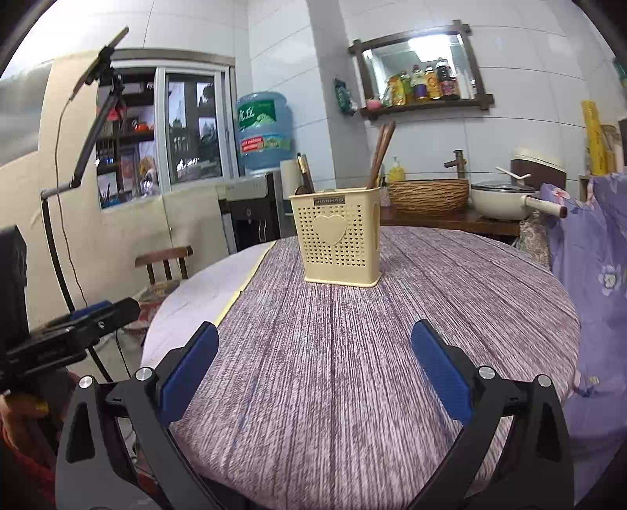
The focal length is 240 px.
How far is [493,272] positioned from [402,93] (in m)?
1.105

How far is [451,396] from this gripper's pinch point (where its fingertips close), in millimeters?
81

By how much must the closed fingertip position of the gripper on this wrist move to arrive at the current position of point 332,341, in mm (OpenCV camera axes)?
(20, 62, 129)

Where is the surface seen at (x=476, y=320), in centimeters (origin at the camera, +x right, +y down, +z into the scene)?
(19.9, 8.2, 23.9)

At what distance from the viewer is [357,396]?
0.177 m

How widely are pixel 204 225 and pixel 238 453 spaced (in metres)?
1.111

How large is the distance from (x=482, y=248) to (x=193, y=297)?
628 millimetres

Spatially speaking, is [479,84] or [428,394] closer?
[428,394]

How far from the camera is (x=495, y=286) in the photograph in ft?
0.983

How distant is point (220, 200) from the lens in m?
1.149

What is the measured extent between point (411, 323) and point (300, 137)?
1.093 metres

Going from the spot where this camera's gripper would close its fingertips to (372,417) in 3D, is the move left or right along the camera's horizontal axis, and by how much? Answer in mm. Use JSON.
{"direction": "right", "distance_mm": 44}

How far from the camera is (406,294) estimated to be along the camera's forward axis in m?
0.338

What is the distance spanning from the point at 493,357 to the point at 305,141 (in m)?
1.162

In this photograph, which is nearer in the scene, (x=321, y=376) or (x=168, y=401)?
(x=168, y=401)

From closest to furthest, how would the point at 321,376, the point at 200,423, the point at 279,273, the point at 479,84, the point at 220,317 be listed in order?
the point at 200,423, the point at 321,376, the point at 220,317, the point at 279,273, the point at 479,84

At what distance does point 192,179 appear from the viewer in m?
1.071

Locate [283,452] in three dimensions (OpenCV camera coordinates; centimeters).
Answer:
(-2.2, 14.3, 12.8)

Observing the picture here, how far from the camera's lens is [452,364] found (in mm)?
71

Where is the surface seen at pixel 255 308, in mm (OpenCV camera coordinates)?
(-90, 84, 354)

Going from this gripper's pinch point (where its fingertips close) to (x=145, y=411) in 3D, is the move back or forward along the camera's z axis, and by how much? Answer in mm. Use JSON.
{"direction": "back", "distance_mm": 84}

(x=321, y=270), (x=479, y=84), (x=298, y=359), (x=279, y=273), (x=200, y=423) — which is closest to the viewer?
(x=200, y=423)

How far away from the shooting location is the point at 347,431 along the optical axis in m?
0.143

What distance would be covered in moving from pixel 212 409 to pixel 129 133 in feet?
4.156

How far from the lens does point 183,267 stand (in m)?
0.849

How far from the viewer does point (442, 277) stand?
36.8 centimetres
